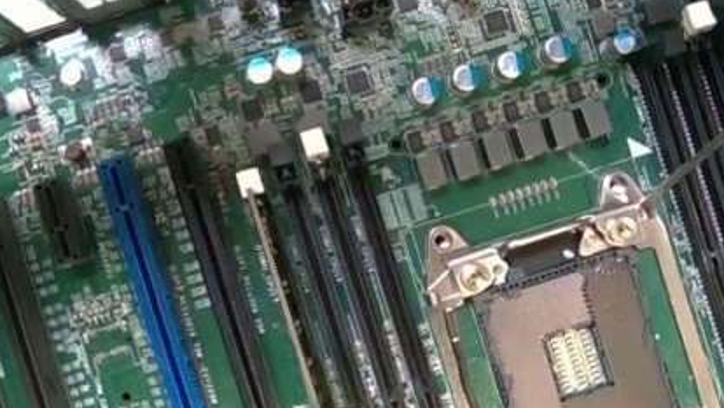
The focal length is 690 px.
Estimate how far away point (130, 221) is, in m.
0.203
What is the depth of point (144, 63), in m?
0.213
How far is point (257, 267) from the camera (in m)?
0.211
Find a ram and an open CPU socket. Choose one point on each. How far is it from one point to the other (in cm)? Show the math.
Ram: at (280, 295), depth ≈ 20.7 cm
Open CPU socket: at (583, 358), depth ≈ 21.0 cm
Gap in the image plane ≈ 9.5 cm
Depth gap = 21.0 - 20.7 = 0.3 cm
Distance = sqrt(gap in the image plane^2 + depth gap^2) = sqrt(9.5^2 + 0.3^2) = 9.5 cm
